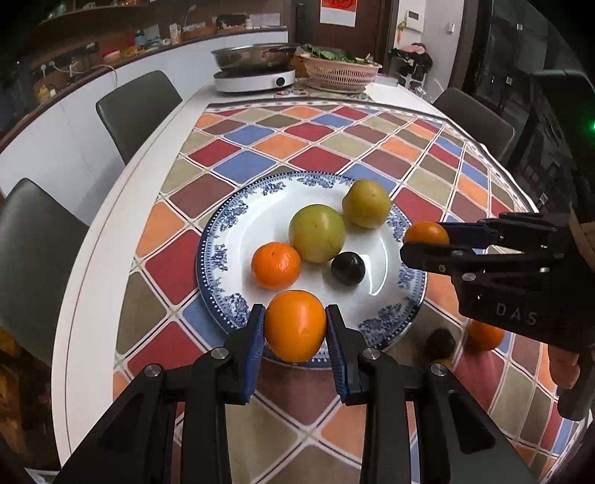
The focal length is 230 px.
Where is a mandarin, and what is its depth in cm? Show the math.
Position in the image: (276, 264)
Edges: (250, 266), (301, 266)
Size in the image = 301 - 250 = 51 px
Real size: about 3.9 cm
Distance from the camera = focal length * real size / size in the image = 230 * 3.9 / 51 = 17.6 cm
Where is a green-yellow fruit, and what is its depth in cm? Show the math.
Position in the image: (317, 233)
Edges: (300, 209), (335, 255)
Size in the image = sqrt((335 - 300)^2 + (255 - 209)^2) = 58 px
Real size: about 4.8 cm
Distance from the camera = focal length * real size / size in the image = 230 * 4.8 / 58 = 19.0 cm
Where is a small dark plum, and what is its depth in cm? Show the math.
Position in the image: (347, 267)
Edges: (344, 285), (353, 251)
Size in the image = sqrt((353 - 344)^2 + (285 - 251)^2) = 35 px
Real size: about 2.8 cm
Distance from the camera = focal length * real size / size in the image = 230 * 2.8 / 35 = 18.4 cm
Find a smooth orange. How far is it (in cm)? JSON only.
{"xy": [295, 325], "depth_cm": 9.8}
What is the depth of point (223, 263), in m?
0.198
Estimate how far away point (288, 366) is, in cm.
15.8
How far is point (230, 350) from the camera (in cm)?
7.7
